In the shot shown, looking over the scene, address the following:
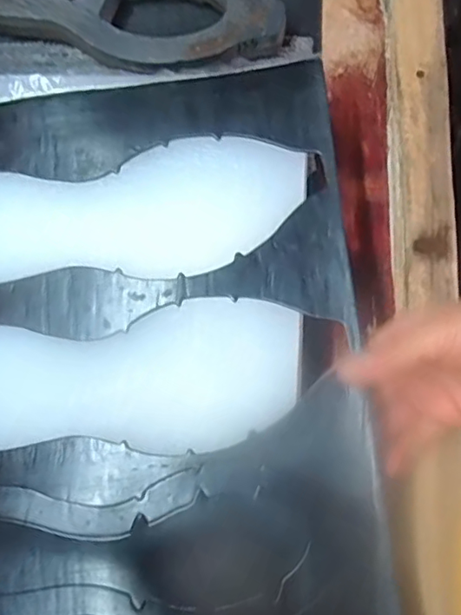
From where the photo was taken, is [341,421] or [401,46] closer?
[341,421]

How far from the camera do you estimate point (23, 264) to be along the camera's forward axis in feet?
1.13

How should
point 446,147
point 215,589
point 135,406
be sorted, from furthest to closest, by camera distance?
point 446,147
point 135,406
point 215,589

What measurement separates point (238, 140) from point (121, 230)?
0.09m

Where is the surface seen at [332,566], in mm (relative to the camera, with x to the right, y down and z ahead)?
(53, 137, 273)

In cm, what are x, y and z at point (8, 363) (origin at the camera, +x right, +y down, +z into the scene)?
(-12.9, 3.4, 33.0)

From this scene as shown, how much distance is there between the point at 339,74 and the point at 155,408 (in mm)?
282

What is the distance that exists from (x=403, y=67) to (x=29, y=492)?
36.7 centimetres

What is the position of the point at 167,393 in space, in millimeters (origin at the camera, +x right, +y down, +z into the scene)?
(-35, 49, 312)

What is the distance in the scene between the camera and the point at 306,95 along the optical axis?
0.34 m

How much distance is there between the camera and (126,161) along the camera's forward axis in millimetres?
357

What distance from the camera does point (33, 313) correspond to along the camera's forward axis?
0.34 m

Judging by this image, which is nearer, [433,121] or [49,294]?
[49,294]

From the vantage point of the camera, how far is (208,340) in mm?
317

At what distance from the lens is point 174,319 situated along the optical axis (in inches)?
12.72

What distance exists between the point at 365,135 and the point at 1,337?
0.912ft

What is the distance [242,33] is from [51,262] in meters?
0.21

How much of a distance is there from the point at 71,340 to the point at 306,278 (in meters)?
0.14

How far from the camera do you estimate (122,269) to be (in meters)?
0.34

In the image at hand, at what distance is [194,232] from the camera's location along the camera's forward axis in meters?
0.34

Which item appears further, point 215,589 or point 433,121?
point 433,121

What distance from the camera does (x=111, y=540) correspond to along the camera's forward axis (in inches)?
11.45

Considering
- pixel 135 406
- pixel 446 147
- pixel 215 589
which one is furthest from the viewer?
pixel 446 147
